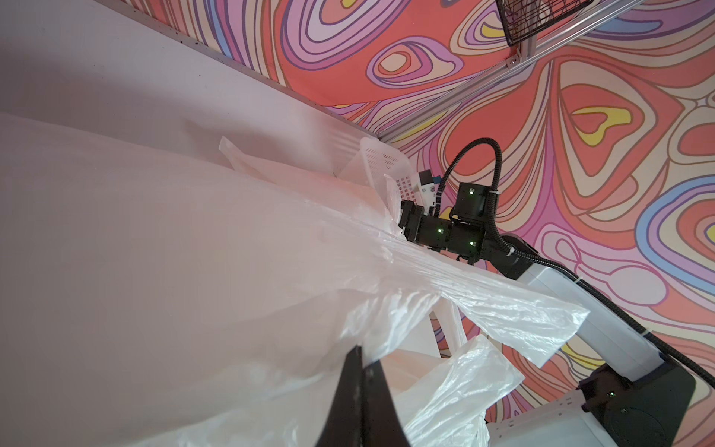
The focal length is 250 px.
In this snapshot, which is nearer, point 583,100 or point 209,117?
point 209,117

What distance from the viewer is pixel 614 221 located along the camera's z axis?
0.578m

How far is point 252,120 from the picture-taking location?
413mm

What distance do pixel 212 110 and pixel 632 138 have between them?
2.797 ft

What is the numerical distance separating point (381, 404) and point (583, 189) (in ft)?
2.542

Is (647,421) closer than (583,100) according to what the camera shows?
Yes

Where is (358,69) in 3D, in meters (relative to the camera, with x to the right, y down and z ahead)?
(0.000, -0.318, 0.565)

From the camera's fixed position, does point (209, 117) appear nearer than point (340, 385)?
No

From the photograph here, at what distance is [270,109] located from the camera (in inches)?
17.94

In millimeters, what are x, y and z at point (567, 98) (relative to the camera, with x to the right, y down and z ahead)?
(524, -285, 626)

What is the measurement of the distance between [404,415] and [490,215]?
0.363 metres

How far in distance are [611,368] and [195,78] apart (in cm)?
73.4

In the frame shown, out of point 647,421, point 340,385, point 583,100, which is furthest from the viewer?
point 583,100

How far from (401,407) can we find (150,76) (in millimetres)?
417

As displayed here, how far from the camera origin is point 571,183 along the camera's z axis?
0.620 m

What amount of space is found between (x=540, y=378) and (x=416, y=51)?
2.743 feet

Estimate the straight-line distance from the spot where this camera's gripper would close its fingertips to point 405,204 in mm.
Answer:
401

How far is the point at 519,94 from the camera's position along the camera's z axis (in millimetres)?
681

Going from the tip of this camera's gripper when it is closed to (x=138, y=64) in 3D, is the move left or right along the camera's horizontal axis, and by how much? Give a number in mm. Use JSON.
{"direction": "left", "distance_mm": 261}

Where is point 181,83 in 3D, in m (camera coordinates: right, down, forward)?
(-0.236, -0.170, 0.332)

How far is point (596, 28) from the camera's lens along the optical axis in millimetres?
598

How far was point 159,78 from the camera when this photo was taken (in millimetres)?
310

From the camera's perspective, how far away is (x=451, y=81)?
707 mm

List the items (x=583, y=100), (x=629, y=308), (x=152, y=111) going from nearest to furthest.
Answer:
(x=152, y=111) < (x=629, y=308) < (x=583, y=100)

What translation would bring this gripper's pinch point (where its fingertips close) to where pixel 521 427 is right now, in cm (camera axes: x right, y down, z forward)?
(28.2, 28.7, 33.7)

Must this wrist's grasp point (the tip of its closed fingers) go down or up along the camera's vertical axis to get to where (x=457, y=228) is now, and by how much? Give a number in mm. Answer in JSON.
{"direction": "up", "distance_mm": 35}

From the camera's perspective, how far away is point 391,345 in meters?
0.101
